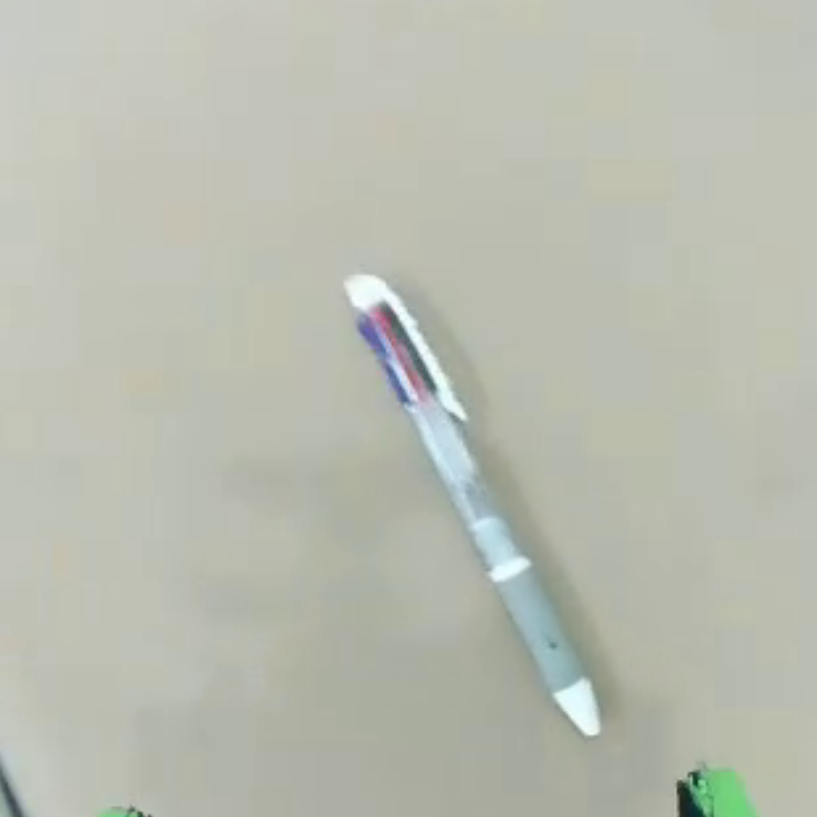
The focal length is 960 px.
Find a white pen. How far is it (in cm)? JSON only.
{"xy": [474, 503], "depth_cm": 25.6}
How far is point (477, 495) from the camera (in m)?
0.26
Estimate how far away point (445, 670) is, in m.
0.27
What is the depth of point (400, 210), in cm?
26.1
